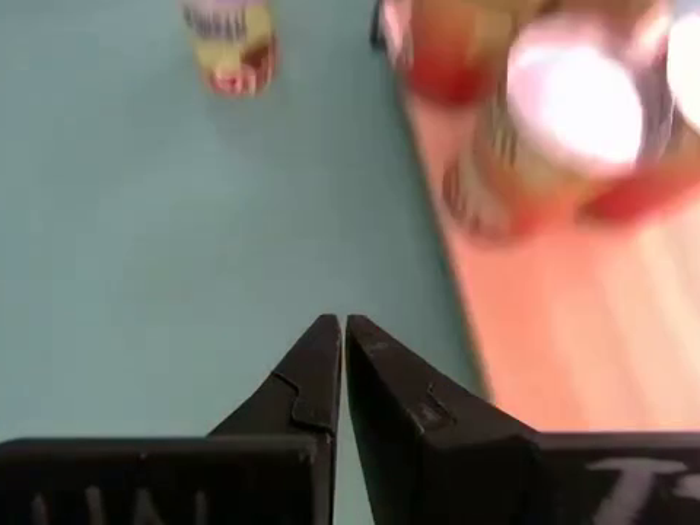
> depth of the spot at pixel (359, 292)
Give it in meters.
The camera is 0.309 meters from the spot at pixel (359, 292).
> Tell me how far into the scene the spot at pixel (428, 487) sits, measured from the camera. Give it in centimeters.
5.7 centimeters, roughly.
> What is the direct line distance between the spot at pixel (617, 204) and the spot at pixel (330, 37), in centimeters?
Estimated: 23.5 centimeters.
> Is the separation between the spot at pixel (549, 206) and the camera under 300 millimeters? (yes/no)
yes
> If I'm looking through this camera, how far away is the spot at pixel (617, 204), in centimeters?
Its depth is about 27.0 centimeters.
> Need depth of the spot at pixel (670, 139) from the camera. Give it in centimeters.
That's 20.2 centimeters.
